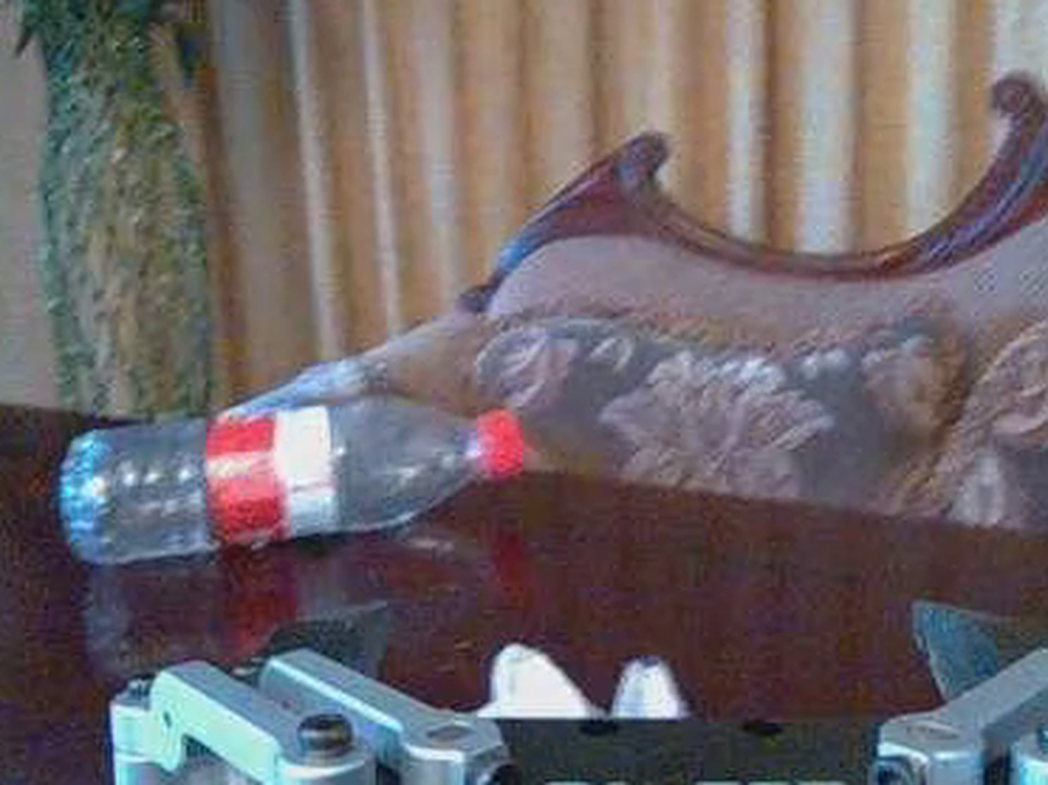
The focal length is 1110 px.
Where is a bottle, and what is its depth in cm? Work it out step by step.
Location: (151, 489)
Edge pixels: (59, 502), (525, 444)
Apparent size = sqrt((525 - 59)^2 + (502 - 444)^2) = 470 px
True size: about 21.0 cm
Distance from the camera = focal length * true size / apparent size = 1110 * 21.0 / 470 = 49.6 cm
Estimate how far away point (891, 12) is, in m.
2.073
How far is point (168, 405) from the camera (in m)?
2.264
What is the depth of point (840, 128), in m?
2.147
